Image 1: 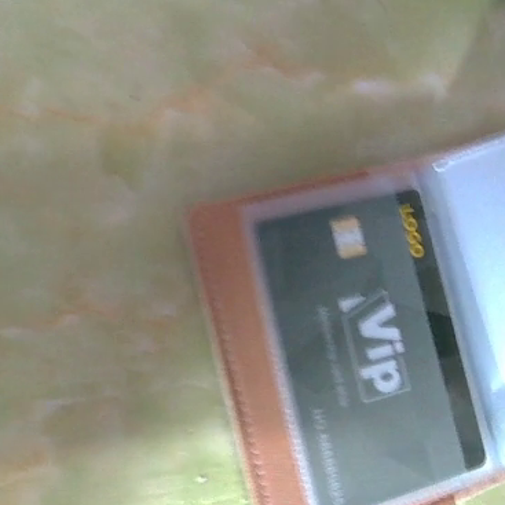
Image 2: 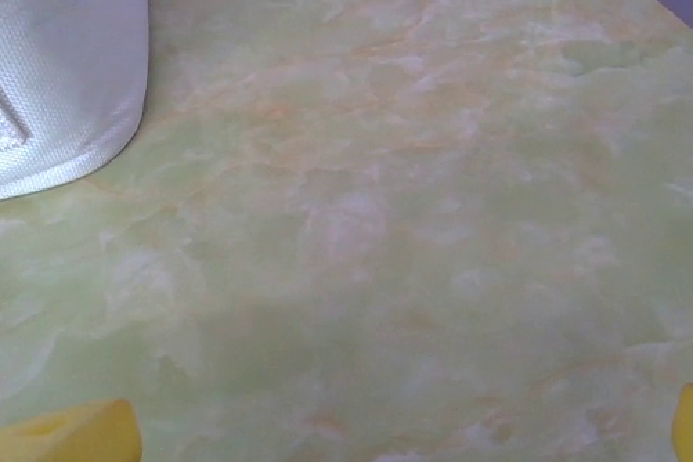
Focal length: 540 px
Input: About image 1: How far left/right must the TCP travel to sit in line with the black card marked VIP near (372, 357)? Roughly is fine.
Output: right by 0.04 m
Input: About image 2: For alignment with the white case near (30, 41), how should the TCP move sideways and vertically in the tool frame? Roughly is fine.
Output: left by 0.12 m / up by 0.05 m
